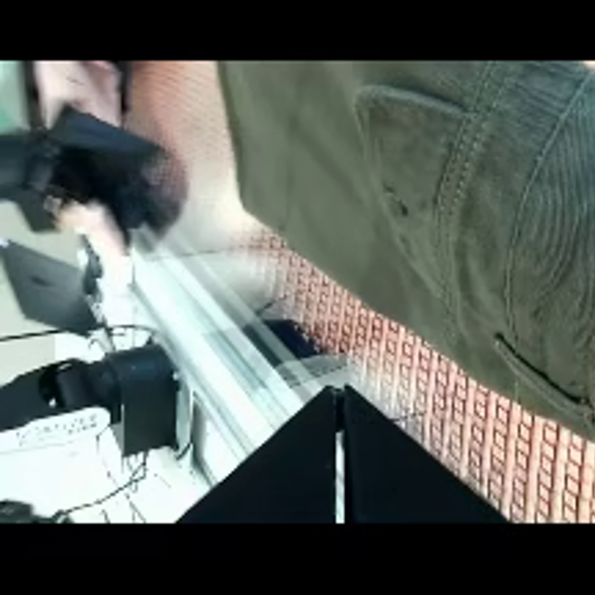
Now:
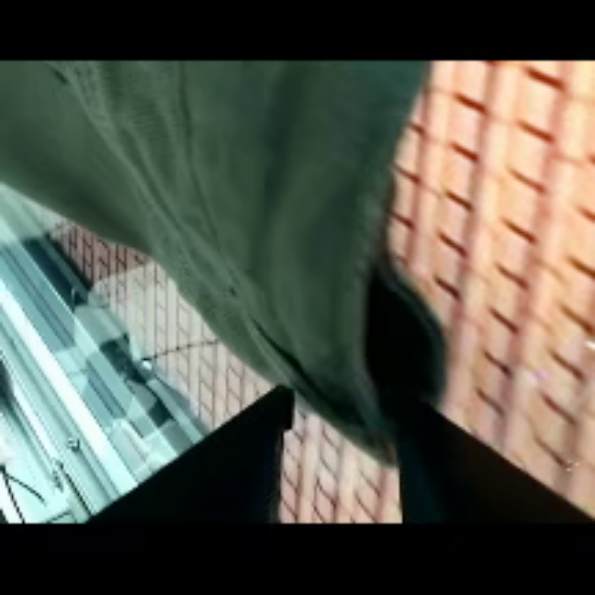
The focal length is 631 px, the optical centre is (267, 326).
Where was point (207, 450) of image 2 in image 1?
on the gripper
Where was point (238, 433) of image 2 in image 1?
on the gripper
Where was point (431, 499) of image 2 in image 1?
on the gripper
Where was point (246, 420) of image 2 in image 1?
on the gripper
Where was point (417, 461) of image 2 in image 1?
on the gripper
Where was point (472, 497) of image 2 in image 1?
on the gripper
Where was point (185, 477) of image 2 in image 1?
on the gripper
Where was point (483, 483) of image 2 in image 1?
on the gripper
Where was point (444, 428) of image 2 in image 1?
on the gripper
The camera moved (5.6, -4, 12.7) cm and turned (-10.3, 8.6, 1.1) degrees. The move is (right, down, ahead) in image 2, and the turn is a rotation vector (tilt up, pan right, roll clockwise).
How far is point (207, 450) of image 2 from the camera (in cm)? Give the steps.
Match in image 1: it moves with the camera, so can't triangulate
Depth: about 12.3 cm
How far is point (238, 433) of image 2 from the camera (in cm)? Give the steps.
Match in image 1: it moves with the camera, so can't triangulate
Depth: about 13.1 cm
